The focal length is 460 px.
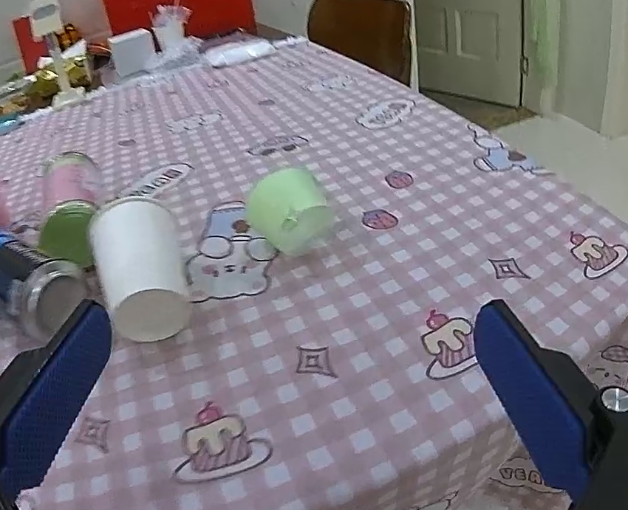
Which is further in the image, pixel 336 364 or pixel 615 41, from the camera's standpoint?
pixel 615 41

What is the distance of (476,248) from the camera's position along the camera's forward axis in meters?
0.338

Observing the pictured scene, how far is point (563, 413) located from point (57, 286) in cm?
30.3

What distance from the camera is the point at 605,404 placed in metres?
0.070

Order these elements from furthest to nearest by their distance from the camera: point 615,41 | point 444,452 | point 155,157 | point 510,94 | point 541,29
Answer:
point 510,94 > point 541,29 > point 615,41 > point 155,157 > point 444,452

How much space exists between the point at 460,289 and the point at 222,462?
0.626ft

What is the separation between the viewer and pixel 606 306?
0.267 meters

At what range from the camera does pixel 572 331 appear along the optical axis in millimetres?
259

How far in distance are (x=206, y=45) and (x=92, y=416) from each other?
3.351 feet

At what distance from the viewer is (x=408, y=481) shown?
8.53 inches

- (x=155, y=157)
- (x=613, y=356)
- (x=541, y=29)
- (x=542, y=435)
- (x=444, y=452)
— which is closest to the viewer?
(x=542, y=435)

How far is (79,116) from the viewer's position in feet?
2.379

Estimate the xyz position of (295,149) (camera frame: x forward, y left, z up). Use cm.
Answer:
(50.4, 2.1, 11.9)

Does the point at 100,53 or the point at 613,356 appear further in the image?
the point at 100,53

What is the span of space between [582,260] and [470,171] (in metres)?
0.156

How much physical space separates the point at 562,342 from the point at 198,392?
0.226 m

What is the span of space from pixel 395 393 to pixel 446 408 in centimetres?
3.1

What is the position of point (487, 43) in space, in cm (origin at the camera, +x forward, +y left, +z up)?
(211.9, -94.7, 109.2)

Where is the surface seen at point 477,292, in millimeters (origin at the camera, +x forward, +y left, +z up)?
(302, -112, -29)

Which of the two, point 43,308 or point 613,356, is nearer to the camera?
point 43,308

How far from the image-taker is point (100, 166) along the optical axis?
0.538 metres

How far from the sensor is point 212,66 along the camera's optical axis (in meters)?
0.842

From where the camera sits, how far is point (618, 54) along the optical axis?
1612 millimetres
